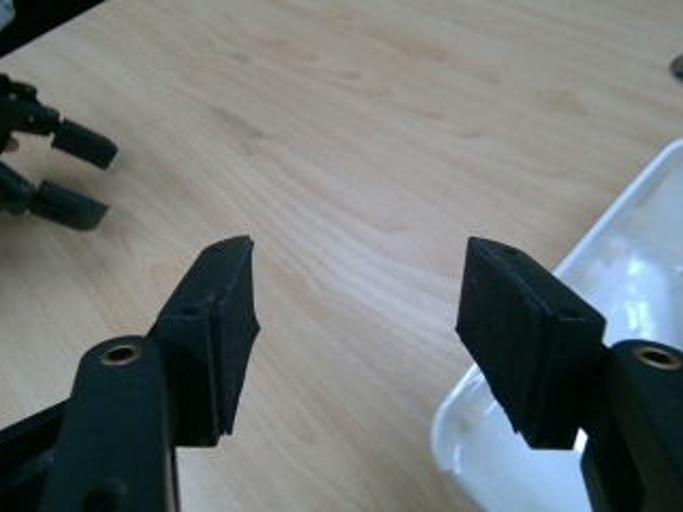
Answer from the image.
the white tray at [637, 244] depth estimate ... 263mm.
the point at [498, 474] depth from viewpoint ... 210mm.
